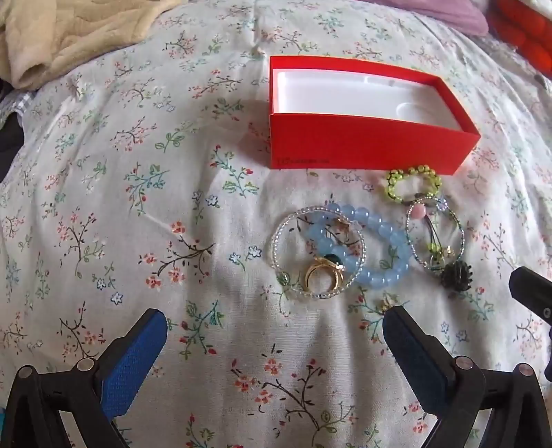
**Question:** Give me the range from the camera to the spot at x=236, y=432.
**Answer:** about 11.6 centimetres

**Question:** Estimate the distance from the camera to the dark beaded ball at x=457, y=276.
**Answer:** about 15.1 centimetres

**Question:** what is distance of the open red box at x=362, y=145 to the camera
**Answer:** about 17.7 centimetres

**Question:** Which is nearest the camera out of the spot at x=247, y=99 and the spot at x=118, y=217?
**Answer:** the spot at x=118, y=217

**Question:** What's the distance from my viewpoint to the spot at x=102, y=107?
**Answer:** about 27.1 centimetres

